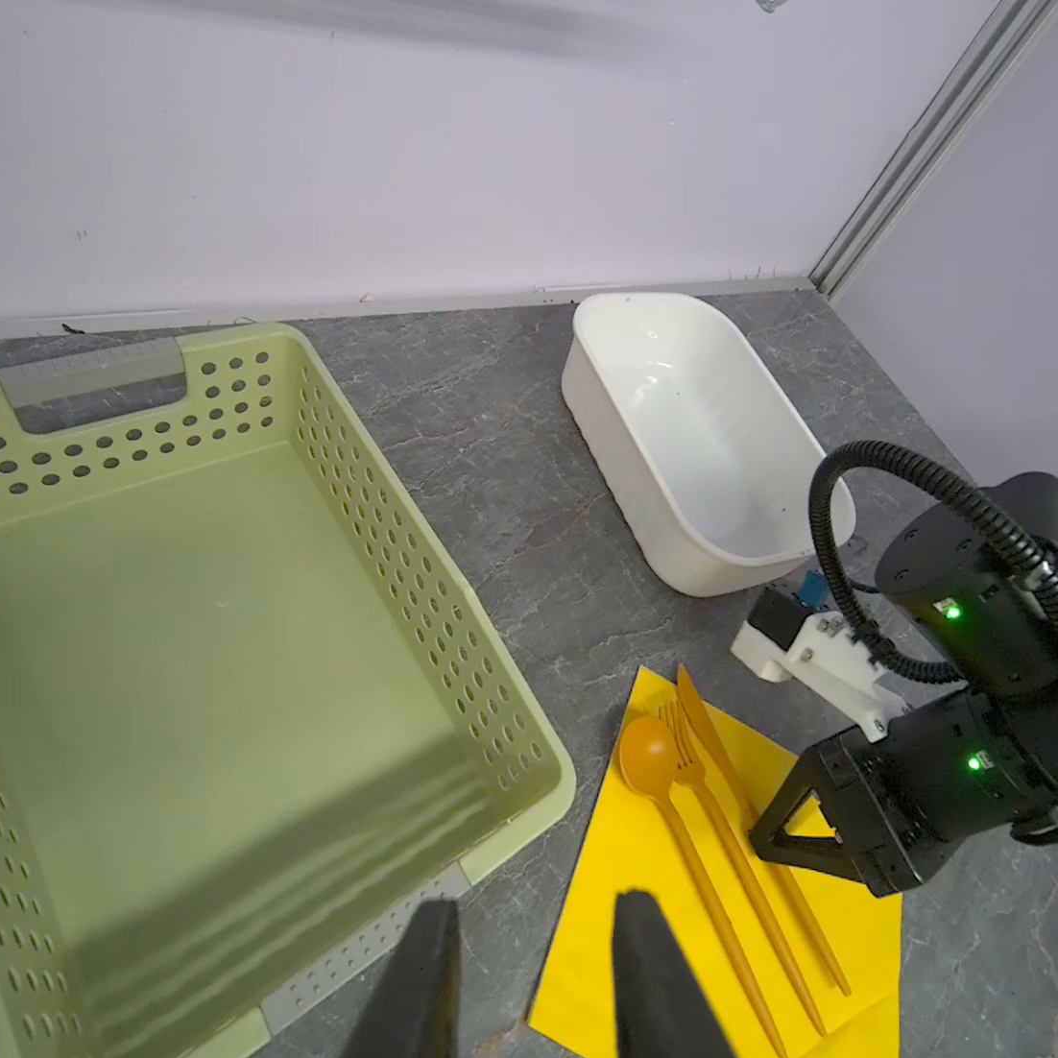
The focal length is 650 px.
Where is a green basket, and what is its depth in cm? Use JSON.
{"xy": [228, 737], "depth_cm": 33.0}
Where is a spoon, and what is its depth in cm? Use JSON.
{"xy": [643, 754], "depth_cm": 37.8}
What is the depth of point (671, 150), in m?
0.581
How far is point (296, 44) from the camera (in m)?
0.393
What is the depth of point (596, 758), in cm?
39.0
